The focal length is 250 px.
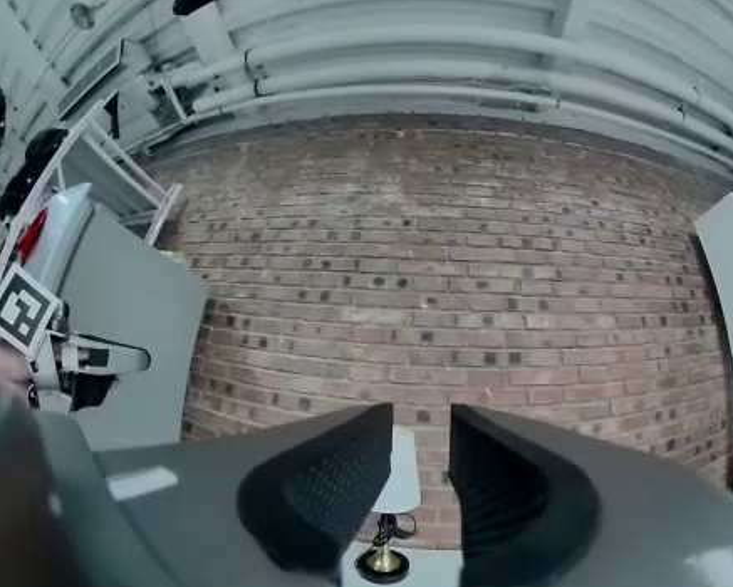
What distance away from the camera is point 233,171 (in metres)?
1.228

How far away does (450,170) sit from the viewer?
0.950 m

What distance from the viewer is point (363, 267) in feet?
2.884

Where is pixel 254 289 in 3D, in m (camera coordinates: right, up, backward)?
(-0.419, 0.013, -0.947)

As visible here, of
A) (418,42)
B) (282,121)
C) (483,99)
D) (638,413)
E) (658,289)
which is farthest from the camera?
(282,121)

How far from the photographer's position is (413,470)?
518mm

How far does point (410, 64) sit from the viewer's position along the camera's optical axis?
0.871 metres

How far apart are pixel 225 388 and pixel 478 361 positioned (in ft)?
2.772

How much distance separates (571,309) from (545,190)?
520 mm

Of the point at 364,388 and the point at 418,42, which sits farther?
the point at 418,42

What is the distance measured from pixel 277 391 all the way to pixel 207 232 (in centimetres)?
79.7

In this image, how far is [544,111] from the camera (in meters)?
0.954

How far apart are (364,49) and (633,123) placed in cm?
144.1

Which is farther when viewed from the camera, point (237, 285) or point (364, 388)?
point (237, 285)

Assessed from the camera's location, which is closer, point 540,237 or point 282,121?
point 540,237

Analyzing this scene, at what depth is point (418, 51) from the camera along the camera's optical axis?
0.929m

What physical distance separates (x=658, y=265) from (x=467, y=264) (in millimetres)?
848

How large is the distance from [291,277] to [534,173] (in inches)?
42.49

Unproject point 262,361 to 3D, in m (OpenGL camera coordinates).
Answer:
(-0.352, -0.226, -0.846)

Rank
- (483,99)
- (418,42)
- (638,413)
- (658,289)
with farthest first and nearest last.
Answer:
(483,99), (418,42), (658,289), (638,413)

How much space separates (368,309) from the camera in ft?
2.711

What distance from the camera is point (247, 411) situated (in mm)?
800

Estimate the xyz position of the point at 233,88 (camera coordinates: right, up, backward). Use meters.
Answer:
(-0.779, 1.081, -1.116)
